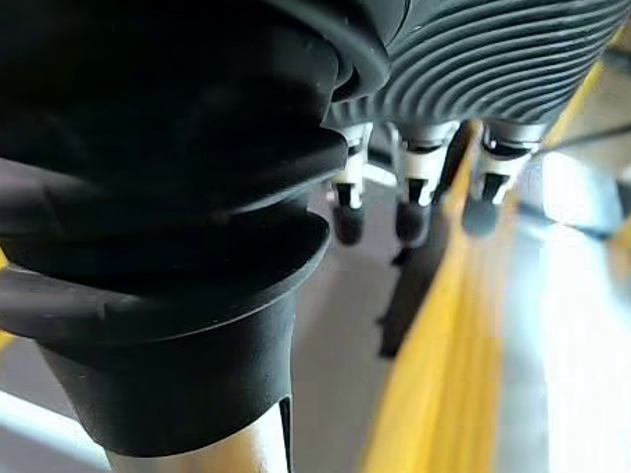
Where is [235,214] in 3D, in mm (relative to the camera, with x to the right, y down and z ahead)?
(-12, -3, 64)

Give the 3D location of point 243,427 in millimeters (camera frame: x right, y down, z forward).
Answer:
(-14, 39, 82)

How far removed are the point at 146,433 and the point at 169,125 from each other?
0.06 m

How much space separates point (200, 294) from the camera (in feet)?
0.21

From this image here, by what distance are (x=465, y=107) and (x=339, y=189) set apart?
0.08 m

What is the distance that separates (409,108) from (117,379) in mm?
81

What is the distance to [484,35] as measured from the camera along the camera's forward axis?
0.08m

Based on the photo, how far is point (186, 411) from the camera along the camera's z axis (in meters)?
0.07

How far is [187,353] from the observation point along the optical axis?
7.0 centimetres

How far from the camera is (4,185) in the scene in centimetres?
5.6

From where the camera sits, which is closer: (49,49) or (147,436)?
(49,49)

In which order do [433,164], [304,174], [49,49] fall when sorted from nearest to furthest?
[49,49], [304,174], [433,164]

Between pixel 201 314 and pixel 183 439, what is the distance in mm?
32

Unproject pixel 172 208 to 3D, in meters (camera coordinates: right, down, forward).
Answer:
(-0.019, -0.003, 0.059)

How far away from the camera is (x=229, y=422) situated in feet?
0.26

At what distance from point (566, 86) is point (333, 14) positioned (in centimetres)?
6.5

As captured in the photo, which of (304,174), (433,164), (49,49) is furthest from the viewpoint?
(433,164)

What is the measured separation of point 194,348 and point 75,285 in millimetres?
20

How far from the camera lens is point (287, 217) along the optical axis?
7.3 centimetres

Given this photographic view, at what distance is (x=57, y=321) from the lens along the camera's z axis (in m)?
0.06

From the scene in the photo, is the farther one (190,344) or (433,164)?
(433,164)

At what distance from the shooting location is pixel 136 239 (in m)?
0.06

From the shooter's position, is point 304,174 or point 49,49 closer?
point 49,49
